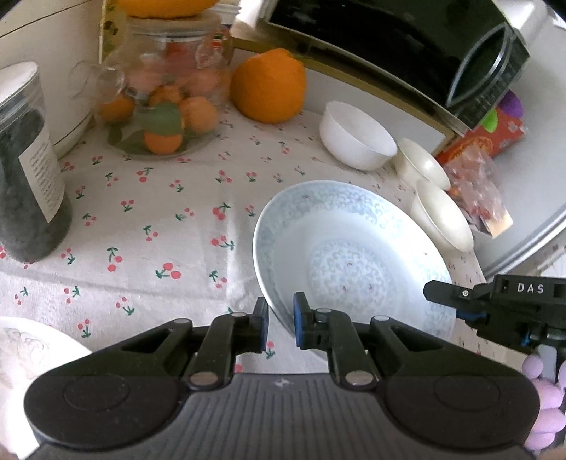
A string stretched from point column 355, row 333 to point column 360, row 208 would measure 6 inches.
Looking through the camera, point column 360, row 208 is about 9 inches away.
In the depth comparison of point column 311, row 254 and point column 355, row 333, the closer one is point column 355, row 333.
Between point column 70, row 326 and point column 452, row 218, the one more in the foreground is point column 70, row 326.
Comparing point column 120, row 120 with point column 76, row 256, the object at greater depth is point column 120, row 120.
